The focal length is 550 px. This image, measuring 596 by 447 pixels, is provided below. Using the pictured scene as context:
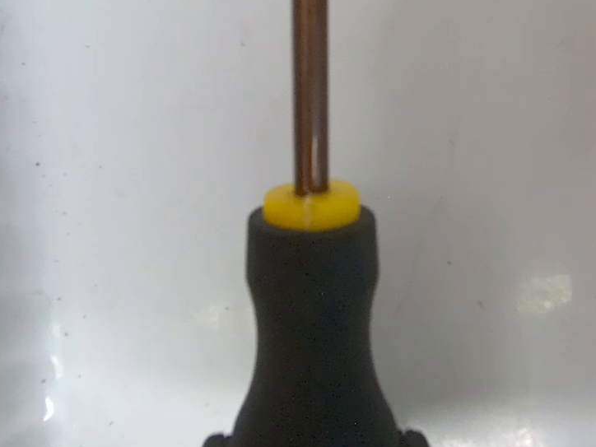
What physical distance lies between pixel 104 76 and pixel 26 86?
1.8 centimetres

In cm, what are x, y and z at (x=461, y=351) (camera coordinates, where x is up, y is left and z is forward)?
(-2.5, -3.5, 12.0)

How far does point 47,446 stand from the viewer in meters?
0.141

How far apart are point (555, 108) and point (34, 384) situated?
128mm

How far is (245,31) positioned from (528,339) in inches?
3.30

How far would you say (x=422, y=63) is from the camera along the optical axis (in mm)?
107

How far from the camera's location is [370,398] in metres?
0.080

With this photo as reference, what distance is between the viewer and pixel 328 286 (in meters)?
0.076

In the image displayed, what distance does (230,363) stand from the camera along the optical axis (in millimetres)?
131

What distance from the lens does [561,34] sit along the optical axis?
0.101 meters

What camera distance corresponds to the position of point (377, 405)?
8.1 cm

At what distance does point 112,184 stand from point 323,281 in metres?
0.069

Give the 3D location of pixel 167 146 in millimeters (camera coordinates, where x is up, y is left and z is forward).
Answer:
(16, 28, 122)

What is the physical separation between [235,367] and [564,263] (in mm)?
74

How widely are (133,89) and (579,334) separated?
105 millimetres

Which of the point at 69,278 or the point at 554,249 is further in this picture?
the point at 69,278

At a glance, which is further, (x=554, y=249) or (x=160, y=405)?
(x=160, y=405)

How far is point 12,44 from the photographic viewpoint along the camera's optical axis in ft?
0.400

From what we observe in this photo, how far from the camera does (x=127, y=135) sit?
12.3 cm

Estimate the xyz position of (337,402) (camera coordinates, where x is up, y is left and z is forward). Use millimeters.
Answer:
(-22, -6, 78)
